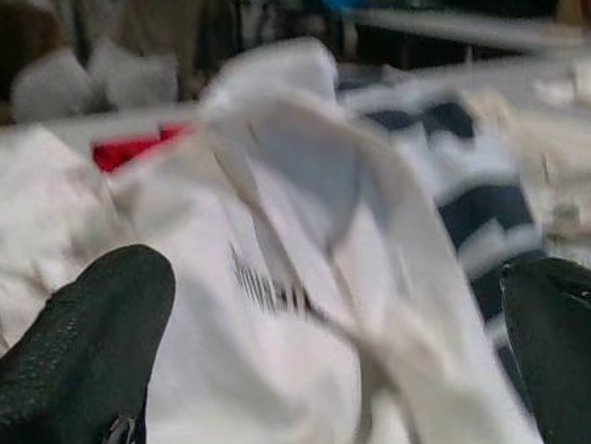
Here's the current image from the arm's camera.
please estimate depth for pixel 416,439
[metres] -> In camera coordinates, pixel 416,439 has a depth of 0.170 m.
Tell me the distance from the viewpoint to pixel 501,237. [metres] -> Measured from the camera, pixel 501,237 is 0.223 m away.
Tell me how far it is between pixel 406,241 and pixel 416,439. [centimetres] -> Taking depth into account, pixel 406,241 and pixel 416,439 are 8.7 cm apart.
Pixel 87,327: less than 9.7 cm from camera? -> Yes
